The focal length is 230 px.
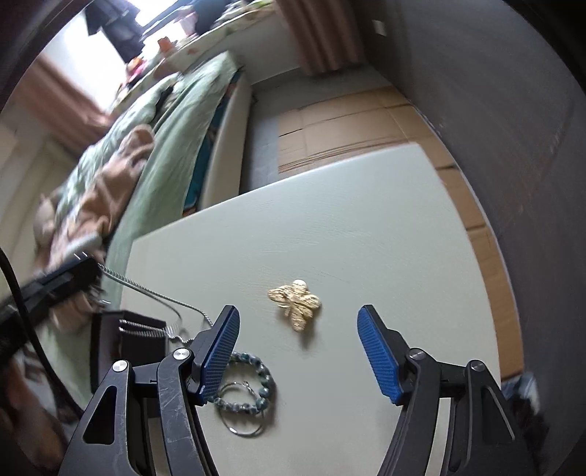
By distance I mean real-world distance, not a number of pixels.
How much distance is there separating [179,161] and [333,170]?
1.490 feet

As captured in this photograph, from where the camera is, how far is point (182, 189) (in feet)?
1.585

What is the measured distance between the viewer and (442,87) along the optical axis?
484mm

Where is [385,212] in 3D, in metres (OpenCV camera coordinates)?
(0.074, -0.033, 0.176)

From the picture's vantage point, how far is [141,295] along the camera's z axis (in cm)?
25.6

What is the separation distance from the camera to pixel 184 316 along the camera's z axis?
0.704 feet

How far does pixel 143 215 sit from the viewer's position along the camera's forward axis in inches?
14.33

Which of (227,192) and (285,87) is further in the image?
(285,87)

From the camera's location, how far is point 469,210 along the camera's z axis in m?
0.547

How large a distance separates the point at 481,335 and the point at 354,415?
0.345ft

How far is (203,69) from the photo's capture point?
2.758 ft

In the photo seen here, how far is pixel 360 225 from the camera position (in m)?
0.181

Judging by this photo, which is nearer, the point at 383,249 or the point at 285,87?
the point at 383,249

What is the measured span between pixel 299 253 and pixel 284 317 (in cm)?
5.6

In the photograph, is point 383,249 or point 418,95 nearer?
point 383,249

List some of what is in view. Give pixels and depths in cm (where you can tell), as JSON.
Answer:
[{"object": "black box", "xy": [110, 348]}, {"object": "thin wire hoop", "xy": [241, 415]}, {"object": "gold brooch", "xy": [294, 304], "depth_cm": 17.3}, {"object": "blue-grey bead bracelet", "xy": [258, 387]}, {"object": "table", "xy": [330, 220], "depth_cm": 19.4}, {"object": "chain", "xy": [161, 298]}]

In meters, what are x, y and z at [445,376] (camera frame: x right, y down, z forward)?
(0.056, 0.047, 0.061)

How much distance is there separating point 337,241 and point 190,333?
0.556 feet
